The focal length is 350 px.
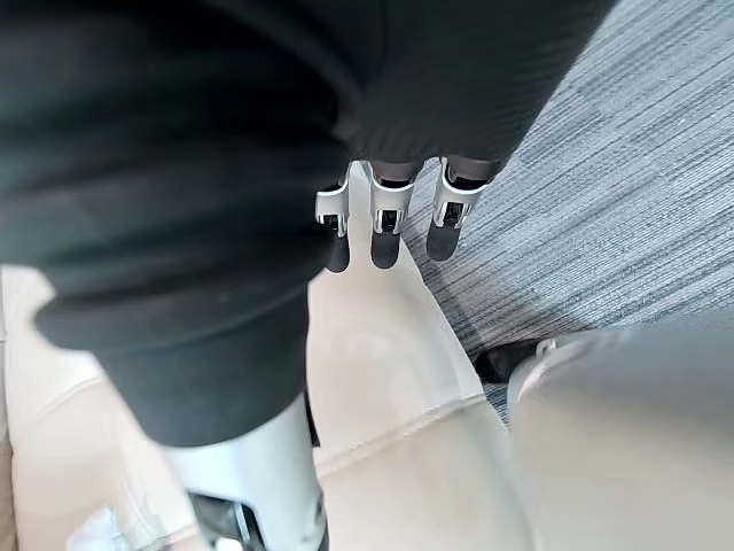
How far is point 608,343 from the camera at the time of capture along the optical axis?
212 mm

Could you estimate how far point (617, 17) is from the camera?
21.52 inches

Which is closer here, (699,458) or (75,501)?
(699,458)

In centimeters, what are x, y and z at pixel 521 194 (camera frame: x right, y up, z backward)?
(27.1, 16.0, -57.9)

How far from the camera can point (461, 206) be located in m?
0.15

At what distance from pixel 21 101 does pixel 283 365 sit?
50 millimetres

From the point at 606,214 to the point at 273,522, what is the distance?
61.9 cm

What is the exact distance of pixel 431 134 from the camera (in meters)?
0.08

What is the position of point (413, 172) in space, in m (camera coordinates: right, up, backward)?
(0.023, 0.048, -0.143)

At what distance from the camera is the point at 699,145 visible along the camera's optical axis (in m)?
0.48

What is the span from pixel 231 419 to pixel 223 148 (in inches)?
1.78

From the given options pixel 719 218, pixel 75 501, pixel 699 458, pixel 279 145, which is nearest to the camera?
pixel 279 145

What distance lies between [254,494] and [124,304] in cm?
4.3

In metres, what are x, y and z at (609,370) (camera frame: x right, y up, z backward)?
(0.137, -0.044, -0.190)

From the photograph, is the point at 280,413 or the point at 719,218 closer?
the point at 280,413

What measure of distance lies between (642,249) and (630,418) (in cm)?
45.3

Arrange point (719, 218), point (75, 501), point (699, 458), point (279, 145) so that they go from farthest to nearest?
point (719, 218) → point (75, 501) → point (699, 458) → point (279, 145)

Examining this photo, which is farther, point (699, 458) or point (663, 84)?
point (663, 84)

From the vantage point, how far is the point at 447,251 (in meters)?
0.18

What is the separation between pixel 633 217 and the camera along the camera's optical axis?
1.666ft

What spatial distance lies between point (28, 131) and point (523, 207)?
633 mm

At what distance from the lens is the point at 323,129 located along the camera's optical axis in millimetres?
55

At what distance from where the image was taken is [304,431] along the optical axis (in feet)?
0.24
